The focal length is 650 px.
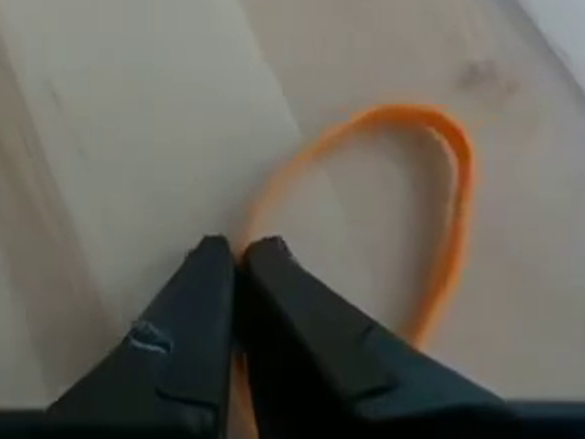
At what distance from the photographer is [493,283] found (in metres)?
0.117

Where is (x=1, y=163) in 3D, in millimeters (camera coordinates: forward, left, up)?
(104, 49, 9)

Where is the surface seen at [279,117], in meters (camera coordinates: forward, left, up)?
(0.115, 0.003, 0.018)

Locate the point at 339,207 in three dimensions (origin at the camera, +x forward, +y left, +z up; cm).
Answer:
(11.4, -0.7, 0.2)

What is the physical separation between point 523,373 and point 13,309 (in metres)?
0.083

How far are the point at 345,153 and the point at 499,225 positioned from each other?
2.9 centimetres

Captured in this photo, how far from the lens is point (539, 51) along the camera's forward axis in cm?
12.8

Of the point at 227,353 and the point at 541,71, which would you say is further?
the point at 541,71

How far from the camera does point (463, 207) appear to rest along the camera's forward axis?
11.7 cm

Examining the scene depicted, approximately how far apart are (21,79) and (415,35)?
7.2cm

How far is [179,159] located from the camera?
0.110 metres

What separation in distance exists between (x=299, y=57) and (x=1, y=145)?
55mm

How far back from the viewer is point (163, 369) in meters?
0.065

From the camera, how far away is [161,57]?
0.113 metres

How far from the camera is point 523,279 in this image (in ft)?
0.388

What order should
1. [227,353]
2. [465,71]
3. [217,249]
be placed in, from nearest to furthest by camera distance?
1. [227,353]
2. [217,249]
3. [465,71]

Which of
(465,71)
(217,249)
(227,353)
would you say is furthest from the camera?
(465,71)

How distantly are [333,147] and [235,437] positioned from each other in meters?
0.051

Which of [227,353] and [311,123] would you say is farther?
[311,123]

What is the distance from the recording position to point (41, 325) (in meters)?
0.101

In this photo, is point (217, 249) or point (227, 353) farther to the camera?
point (217, 249)

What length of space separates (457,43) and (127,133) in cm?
6.3

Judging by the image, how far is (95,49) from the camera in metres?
0.111
